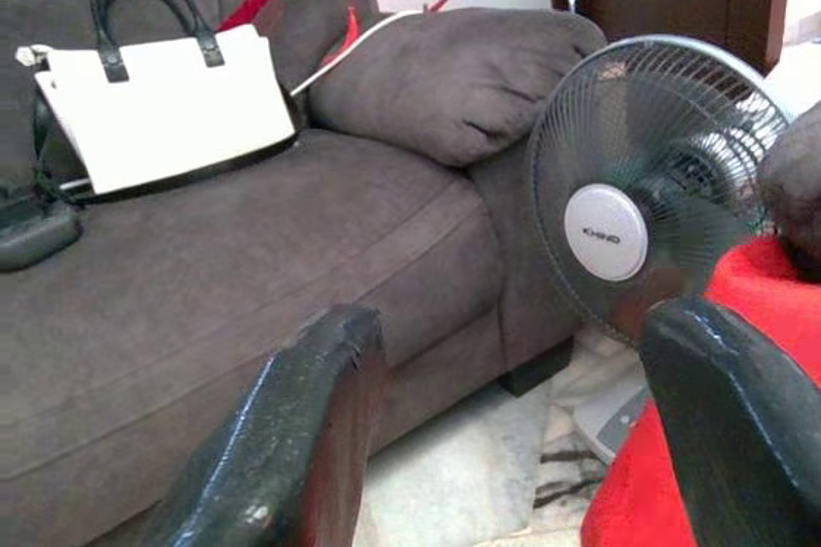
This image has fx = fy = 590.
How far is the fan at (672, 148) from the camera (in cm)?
60.3
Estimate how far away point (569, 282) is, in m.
0.682
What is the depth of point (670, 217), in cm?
57.1
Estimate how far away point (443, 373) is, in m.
0.822
